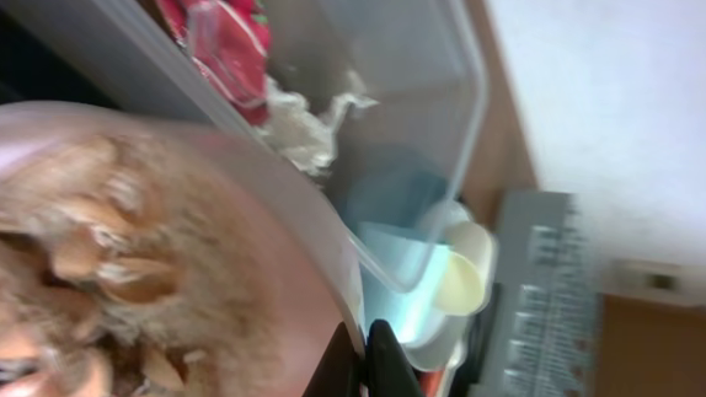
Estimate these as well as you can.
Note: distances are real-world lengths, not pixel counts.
the spot at pixel <696, 213>–the spot at pixel <506, 156> distance - 0.43 metres
distance from the spot at pixel <600, 207> to the spot at pixel <619, 363> - 0.50 metres
the spot at pixel <506, 156> depth from viewpoint - 0.65 metres
range the spot at pixel <359, 347> to the spot at pixel <32, 47> - 0.19 metres
viewer distance to the spot at pixel <696, 213> - 0.73 metres
the spot at pixel <32, 47> z-depth - 0.17 metres
sensor-to-spot at pixel <359, 347> distance - 0.08 metres
camera-to-spot at pixel <181, 57> distance - 0.13 metres
